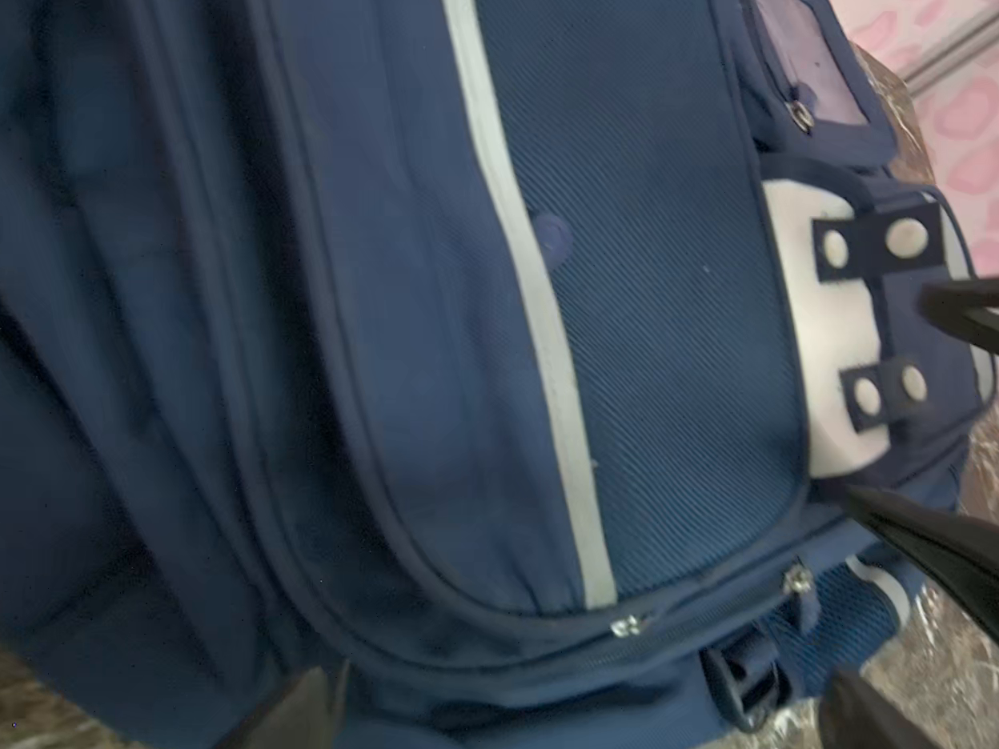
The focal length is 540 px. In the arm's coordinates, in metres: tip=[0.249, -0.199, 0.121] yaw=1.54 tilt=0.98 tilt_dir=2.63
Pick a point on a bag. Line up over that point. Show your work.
Bag: at (373, 323)
Going straight down, the gripper lands at: (454, 673)
Gap right in the image ≈ -0.036 m
Gap up in the image ≈ 0.066 m
Image right, in the arm's axes = (cos(yaw), sin(yaw)) = (cos(1.54), sin(1.54)) = (0.031, 1.000)
Image up, in the arm's axes = (-sin(yaw), cos(yaw)) = (-1.000, 0.031)
Move = gap right * image right + gap up * image up = -0.036 * (0.031, 1.000) + 0.066 * (-1.000, 0.031) = (-0.067, -0.034) m
New position = tip + move = (0.249, -0.199) + (-0.067, -0.034) = (0.182, -0.233) m
Length of the move = sqrt((-0.067)^2 + (-0.034)^2) = 0.075 m
Lined up before the move (within 0.02 m)? 0.075 >= 0.02, so no
